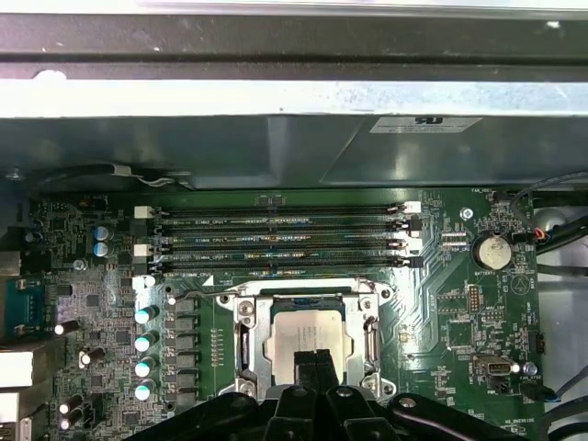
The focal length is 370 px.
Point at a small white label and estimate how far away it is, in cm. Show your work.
Pixel: (389, 124)
Endpoints: (374, 124), (471, 124)
Apparent size = 471 - 374 = 97 px
Physical size ≈ 3.0 cm
Distance from the camera = focal length · physical size / apparent size = 370 · 3.0 / 97 = 11.4 cm
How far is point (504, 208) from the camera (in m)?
0.223
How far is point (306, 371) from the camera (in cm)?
13.6
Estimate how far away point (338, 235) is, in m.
0.214
